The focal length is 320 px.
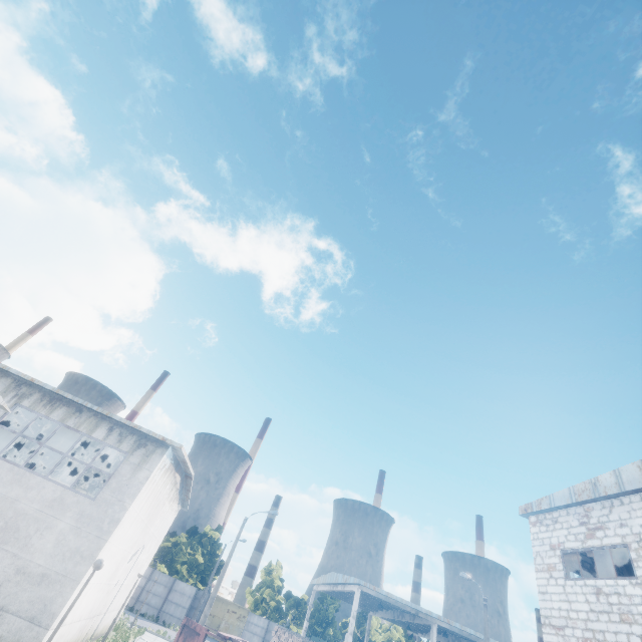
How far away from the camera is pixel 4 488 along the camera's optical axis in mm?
12766

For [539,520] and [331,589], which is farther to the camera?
[331,589]

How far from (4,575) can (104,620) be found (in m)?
11.0

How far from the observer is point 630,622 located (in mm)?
10508

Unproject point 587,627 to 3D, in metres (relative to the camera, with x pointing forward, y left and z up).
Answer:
(11.55, -9.59, -11.03)

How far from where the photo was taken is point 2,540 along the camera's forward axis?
11875 millimetres

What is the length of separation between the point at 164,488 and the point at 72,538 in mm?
5749

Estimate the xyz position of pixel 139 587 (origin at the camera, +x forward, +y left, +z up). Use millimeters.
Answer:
(35656, 20112, -29584)

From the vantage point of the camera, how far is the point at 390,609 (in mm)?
32656

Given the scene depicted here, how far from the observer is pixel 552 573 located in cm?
1352

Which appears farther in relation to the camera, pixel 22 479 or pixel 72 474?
pixel 72 474

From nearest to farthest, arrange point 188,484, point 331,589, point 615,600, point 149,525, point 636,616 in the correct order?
1. point 636,616
2. point 615,600
3. point 149,525
4. point 188,484
5. point 331,589

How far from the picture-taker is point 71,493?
1327 centimetres

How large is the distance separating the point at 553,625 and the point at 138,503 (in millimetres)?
17886

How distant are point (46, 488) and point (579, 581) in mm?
21498

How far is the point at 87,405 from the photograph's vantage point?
15062mm

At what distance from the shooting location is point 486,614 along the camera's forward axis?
65.9 feet

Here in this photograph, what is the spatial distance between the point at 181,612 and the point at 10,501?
34067 millimetres

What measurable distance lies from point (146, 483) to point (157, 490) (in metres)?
3.13

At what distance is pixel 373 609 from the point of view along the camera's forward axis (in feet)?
115

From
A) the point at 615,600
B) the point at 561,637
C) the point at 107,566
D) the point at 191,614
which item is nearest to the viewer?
the point at 615,600

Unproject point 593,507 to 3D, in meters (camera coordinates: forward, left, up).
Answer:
(13.12, -11.14, -7.61)

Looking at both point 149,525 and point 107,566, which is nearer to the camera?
point 107,566
